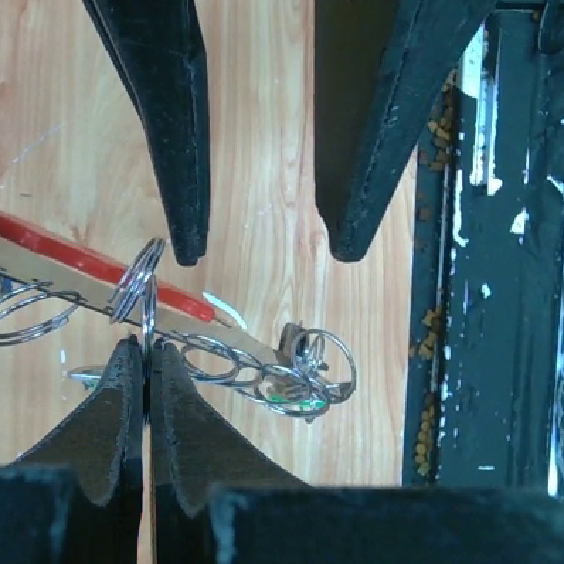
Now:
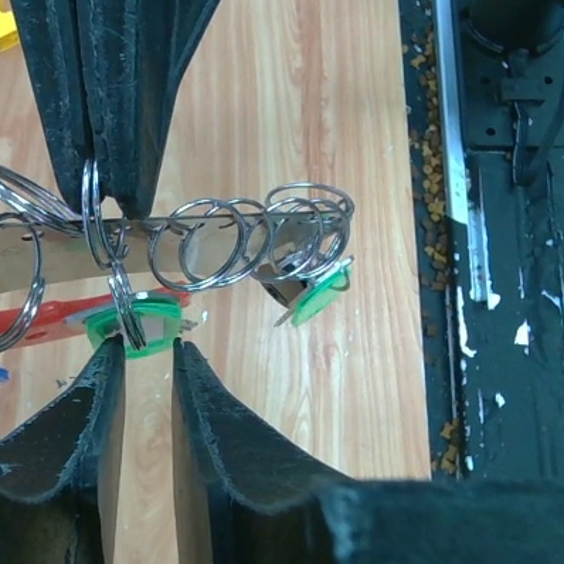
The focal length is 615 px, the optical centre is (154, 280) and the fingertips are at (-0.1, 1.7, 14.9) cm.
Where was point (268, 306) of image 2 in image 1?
[254, 190]
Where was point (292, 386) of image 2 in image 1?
[275, 274]
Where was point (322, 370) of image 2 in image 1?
[307, 259]
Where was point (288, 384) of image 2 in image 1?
[271, 272]
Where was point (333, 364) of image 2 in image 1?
[319, 253]
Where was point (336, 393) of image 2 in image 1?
[320, 282]
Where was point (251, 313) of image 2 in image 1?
[236, 196]
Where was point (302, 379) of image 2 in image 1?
[286, 267]
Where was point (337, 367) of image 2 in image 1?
[323, 256]
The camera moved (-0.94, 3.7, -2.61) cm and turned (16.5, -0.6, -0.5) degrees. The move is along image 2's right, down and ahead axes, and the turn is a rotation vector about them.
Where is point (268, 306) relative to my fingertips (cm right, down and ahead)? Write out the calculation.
Same point in image 1: (254, 190)
Lens distortion: small
With the camera's turn undone = (254, 190) rotated by (-16.5, 0.6, 0.5) degrees = (261, 369)
Disparity in y = 369 - 306 = 63 px
Pixels from centre = 369 - 280 = 89 px
Depth = (focal length × move down - pixels from centre × move ahead) / disparity = (615 × 3.7 - 89 × (-2.61)) / 63 = (2275.5 - (-232.29)) / 63 = 2507.79 / 63 = 39.8 cm
Right of the camera = (x - centre x) × depth / focal length = (268 - 154) × 39.8 / 615 = 7.4 cm
Down from the camera = (y - centre y) × depth / focal length = (306 - 280) × 39.8 / 615 = 1.7 cm
Offset = (right, down, depth) - fingertips = (7.4, 1.7, 39.8) - (-0.1, 1.7, 14.9) = (7.5, 0.0, 24.9) cm
Between the fingers? no
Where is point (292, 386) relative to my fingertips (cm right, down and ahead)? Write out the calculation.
Same point in image 1: (275, 274)
Lens distortion: small
With the camera's turn undone = (275, 274) rotated by (-16.5, 0.6, 0.5) degrees = (286, 457)
Disparity in y = 457 - 386 = 71 px
Pixels from centre = 457 - 280 = 177 px
Depth = (focal length × move down - pixels from centre × move ahead) / disparity = (615 × 3.7 - 177 × (-2.61)) / 71 = (2275.5 - (-461.97)) / 71 = 2737.47 / 71 = 38.6 cm
Right of the camera = (x - centre x) × depth / focal length = (292 - 154) × 38.6 / 615 = 8.7 cm
Down from the camera = (y - centre y) × depth / focal length = (386 - 280) × 38.6 / 615 = 6.7 cm
Offset = (right, down, depth) - fingertips = (8.7, 6.7, 38.6) - (-0.1, 1.7, 14.9) = (8.8, 5.0, 23.7) cm
Between the fingers? no
